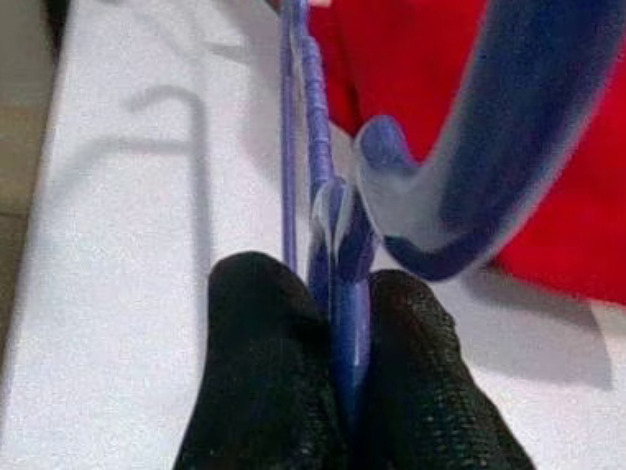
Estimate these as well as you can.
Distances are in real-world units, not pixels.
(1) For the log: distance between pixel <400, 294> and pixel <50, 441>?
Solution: ~0.120 m
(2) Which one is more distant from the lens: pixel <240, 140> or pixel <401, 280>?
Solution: pixel <240, 140>
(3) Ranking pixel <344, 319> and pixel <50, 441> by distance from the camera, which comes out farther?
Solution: pixel <50, 441>
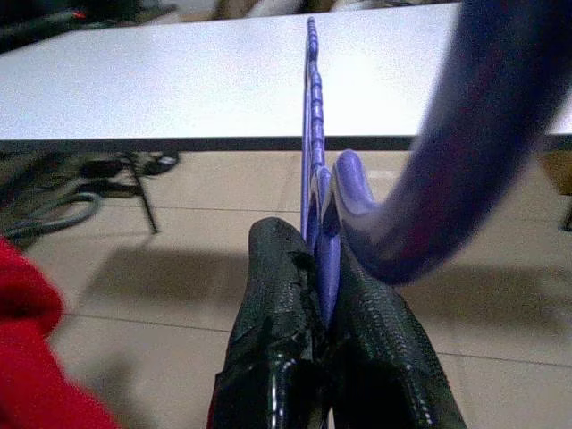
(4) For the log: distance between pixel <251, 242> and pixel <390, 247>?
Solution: ~0.032 m
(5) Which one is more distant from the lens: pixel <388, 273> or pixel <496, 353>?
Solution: pixel <496, 353>
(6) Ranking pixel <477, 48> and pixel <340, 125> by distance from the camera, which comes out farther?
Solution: pixel <340, 125>
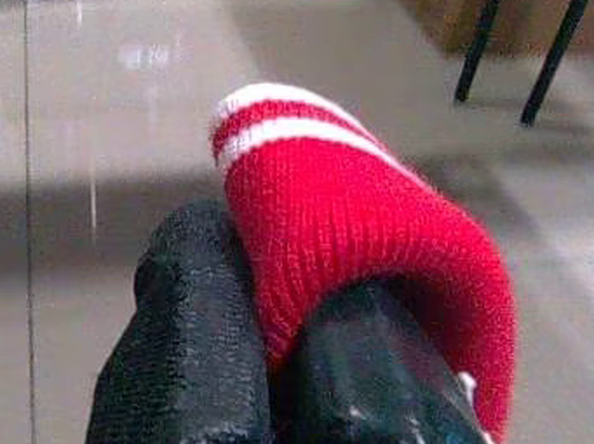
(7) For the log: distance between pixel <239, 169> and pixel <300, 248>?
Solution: ~0.017 m
